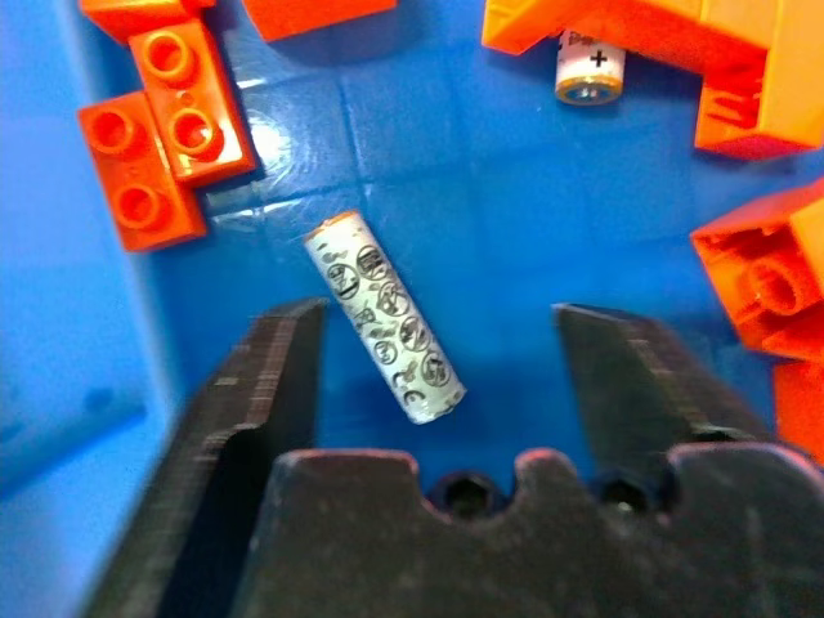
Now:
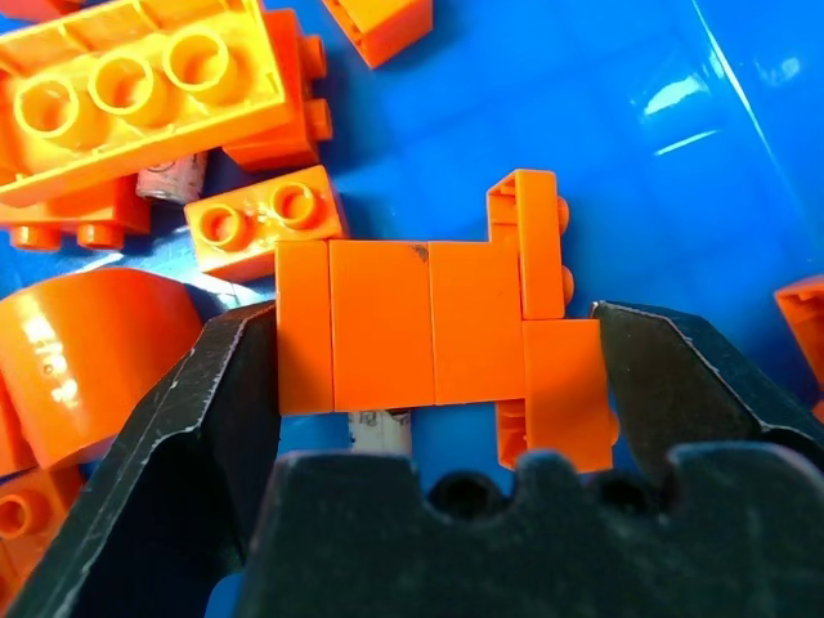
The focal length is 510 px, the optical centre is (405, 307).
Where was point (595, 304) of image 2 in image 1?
on the gripper
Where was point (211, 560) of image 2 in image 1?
on the gripper
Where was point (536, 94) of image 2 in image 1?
out of view
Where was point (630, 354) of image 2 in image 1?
on the gripper
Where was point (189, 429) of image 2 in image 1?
on the gripper
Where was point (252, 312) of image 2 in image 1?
on the gripper
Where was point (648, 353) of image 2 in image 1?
on the gripper
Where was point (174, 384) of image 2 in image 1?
on the gripper
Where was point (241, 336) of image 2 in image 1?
on the gripper
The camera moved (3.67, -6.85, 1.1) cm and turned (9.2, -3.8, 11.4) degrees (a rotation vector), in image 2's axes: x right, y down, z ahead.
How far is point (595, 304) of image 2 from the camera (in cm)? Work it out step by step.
Match in image 1: it moves with the camera, so can't triangulate
Estimated depth ~ 10.1 cm
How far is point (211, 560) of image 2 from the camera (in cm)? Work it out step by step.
Match in image 1: it moves with the camera, so can't triangulate
Estimated depth ~ 6.6 cm
